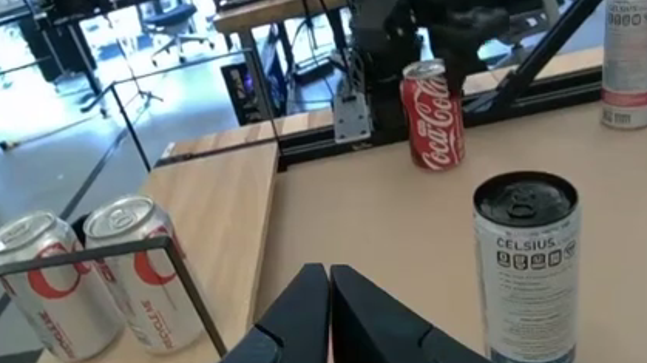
<question>In a depth map coloured red for near and blue for far, would the Diet Coke can at 132,218 be bluer than the red can at 434,111?</question>
<answer>No</answer>
<question>In a mirror-image copy of this photo, is the Diet Coke can at 132,218 to the right or left of the red can at 434,111?</question>
<answer>Right</answer>
<question>Using a camera frame where z increases straight out from the lens, is the z value of the Diet Coke can at 132,218 larger than that of the red can at 434,111?</question>
<answer>No</answer>
<question>Suppose two grippers wait at opposite side edges of the image. Which one, left or right, has the longer reach to the red can at 434,111?</question>
<answer>Left</answer>
<question>If I flick the Diet Coke can at 132,218 sideways toward whichever left-or-right border of the image is closest, does it go right or left?</question>
<answer>Left</answer>
<question>If you scatter-plot the objects' pixel coordinates on matplotlib's default y-up axes without inverting them, which of the Diet Coke can at 132,218 or the red can at 434,111 is plotted lower?</question>
<answer>The red can</answer>
